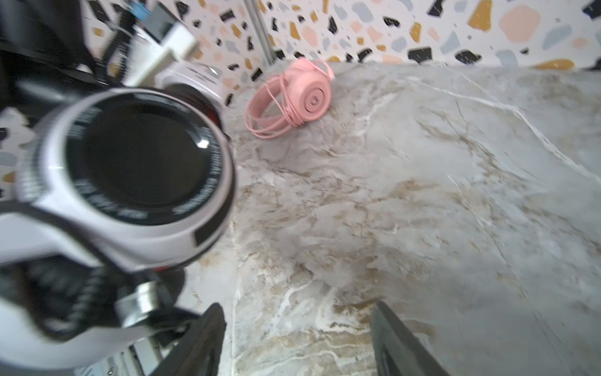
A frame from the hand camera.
(1) Which one is more in the foreground, the point at (547,352) or the striped headset near (313,98)?
(a) the striped headset near (313,98) (b) the point at (547,352)
Solution: (b) the point at (547,352)
(2) Determine whether the point at (246,182) or the point at (63,221) is closer to the camera.
(a) the point at (246,182) (b) the point at (63,221)
Solution: (b) the point at (63,221)
(3) Ranking the point at (345,140) and the point at (85,73) by distance from the camera, which comes out farther?
(a) the point at (85,73) (b) the point at (345,140)
Solution: (b) the point at (345,140)
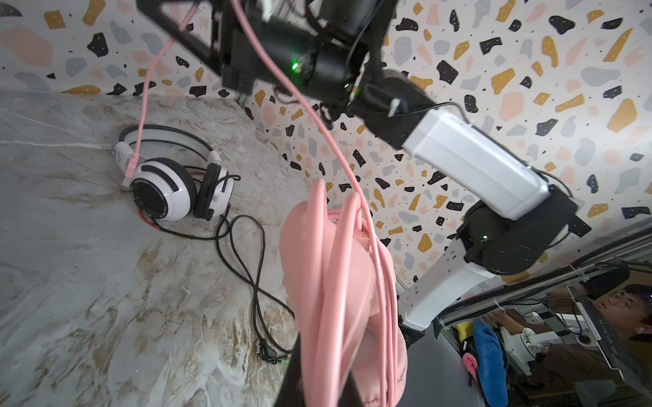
(4) Which one is more in the foreground, the point at (496,381) or the point at (553,296)?
(a) the point at (496,381) (b) the point at (553,296)
Solution: (b) the point at (553,296)
(5) Determine whether the point at (55,98) or the point at (468,73) is closer to the camera.
(a) the point at (468,73) (b) the point at (55,98)
Solution: (b) the point at (55,98)
(6) Ranking the point at (59,301) and the point at (580,245) by distance from the camera, which comes out farther?
(a) the point at (580,245) (b) the point at (59,301)
Solution: (a) the point at (580,245)
